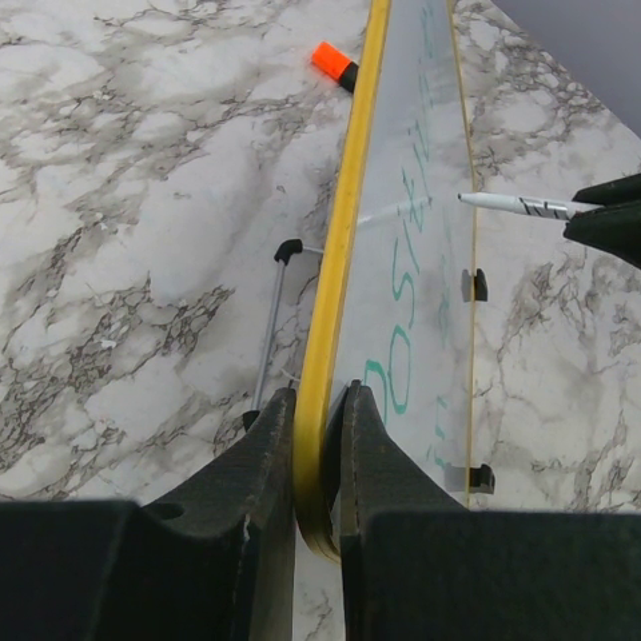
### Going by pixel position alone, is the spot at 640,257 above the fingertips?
Yes.

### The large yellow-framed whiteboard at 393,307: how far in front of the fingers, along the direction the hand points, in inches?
Approx. 1.9 in.

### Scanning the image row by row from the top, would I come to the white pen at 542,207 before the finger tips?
Yes.

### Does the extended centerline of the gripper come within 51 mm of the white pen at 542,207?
No

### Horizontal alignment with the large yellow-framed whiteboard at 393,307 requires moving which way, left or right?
That's right.

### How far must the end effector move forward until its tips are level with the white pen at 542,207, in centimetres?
16.2 cm.

